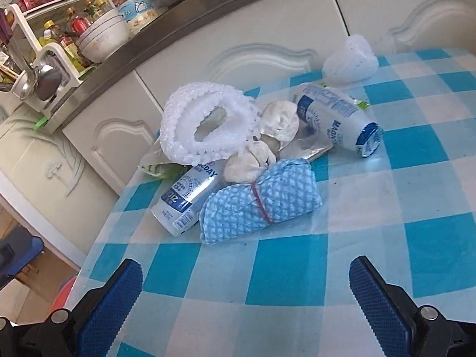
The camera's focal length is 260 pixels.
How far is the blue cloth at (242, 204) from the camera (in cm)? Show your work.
Actual size ≈ 9.3 cm
Edge pixels: (200, 219), (315, 180)
Size in pixels = √((315 - 200)² + (219 - 180)²) = 121 px
Depth = focal length × actual size / size in pixels = 260 × 9.3 / 121 = 20.0 cm
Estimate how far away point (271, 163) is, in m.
0.212
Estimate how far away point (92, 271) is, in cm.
27.6
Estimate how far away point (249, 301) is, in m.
0.169
